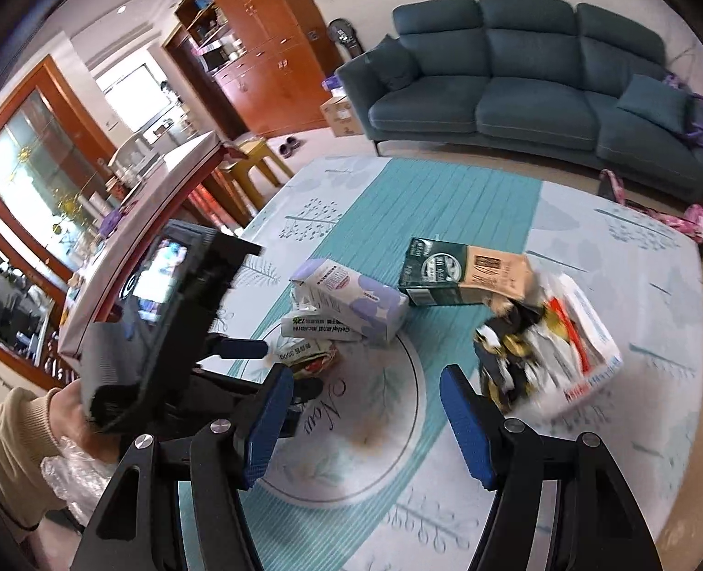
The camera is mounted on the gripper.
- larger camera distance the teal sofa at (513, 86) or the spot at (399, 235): teal sofa at (513, 86)
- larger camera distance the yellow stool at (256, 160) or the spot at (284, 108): spot at (284, 108)
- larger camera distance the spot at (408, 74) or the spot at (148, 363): spot at (408, 74)
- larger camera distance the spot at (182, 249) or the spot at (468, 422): spot at (182, 249)
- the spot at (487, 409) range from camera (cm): 7.9
